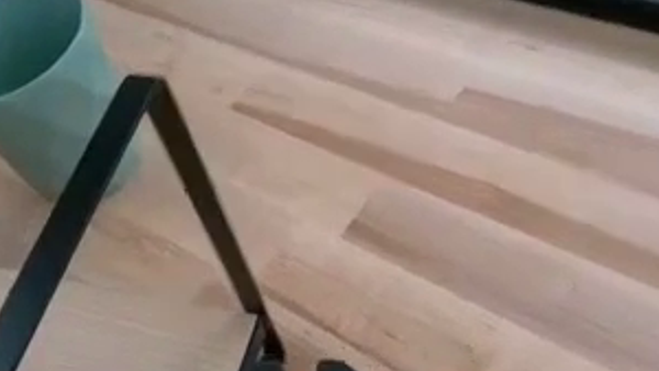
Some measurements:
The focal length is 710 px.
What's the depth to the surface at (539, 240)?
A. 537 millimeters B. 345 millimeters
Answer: B
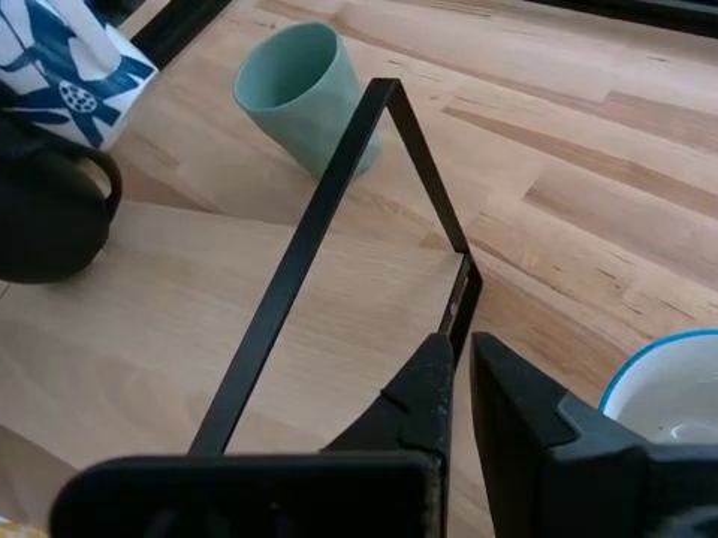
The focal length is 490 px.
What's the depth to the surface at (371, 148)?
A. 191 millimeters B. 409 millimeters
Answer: B
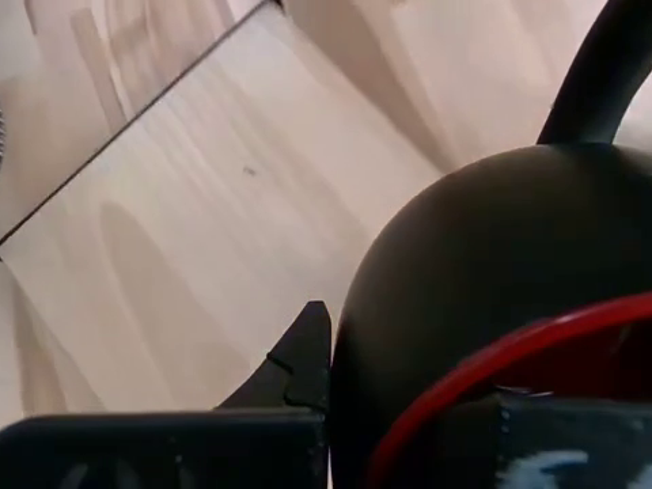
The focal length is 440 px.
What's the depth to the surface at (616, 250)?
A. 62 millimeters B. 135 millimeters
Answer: A
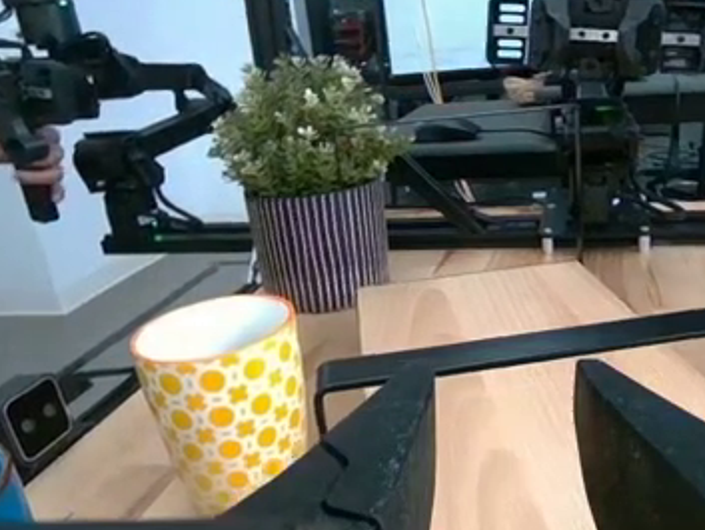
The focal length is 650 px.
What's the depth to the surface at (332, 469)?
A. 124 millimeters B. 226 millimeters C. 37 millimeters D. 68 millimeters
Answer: D
